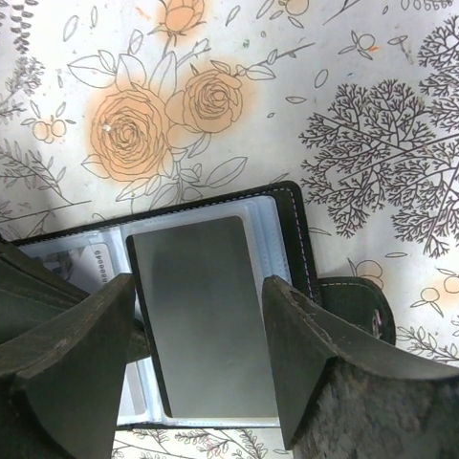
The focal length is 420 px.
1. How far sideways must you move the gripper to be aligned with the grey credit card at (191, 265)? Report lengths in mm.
left 3
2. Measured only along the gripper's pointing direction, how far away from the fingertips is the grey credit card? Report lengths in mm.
21
